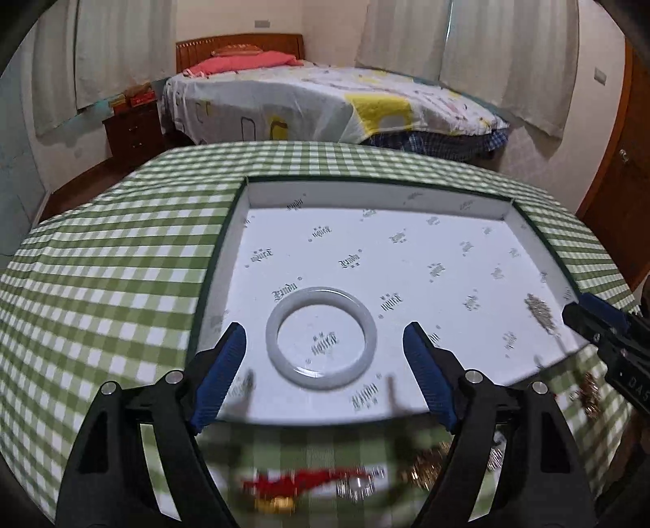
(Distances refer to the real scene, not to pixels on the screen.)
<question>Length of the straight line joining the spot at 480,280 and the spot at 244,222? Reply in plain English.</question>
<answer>I'd say 22.8 cm.</answer>
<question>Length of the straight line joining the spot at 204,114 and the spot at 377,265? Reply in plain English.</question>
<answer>I'd say 116.9 cm.</answer>
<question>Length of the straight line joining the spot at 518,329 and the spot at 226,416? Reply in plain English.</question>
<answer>I'd say 22.8 cm.</answer>
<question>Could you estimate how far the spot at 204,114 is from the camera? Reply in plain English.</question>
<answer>92.3 cm.</answer>
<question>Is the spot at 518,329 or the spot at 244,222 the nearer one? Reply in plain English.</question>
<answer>The spot at 518,329 is closer.</answer>
